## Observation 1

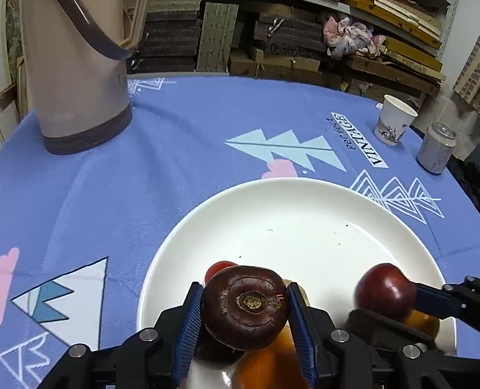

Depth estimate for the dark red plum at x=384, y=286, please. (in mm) Approximately 114 mm.
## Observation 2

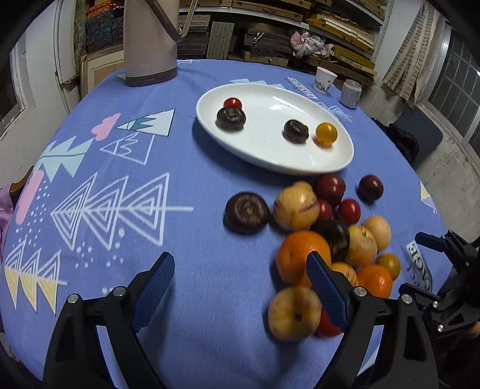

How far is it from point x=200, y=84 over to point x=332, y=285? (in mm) Estimated: 470 mm.
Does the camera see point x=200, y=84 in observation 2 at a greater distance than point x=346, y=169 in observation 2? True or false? True
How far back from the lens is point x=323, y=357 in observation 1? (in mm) That's 63 mm.
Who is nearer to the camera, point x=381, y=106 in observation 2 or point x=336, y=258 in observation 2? That's point x=336, y=258 in observation 2.
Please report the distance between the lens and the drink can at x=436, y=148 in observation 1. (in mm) The camera is 343 mm from the drink can at x=436, y=148 in observation 1.
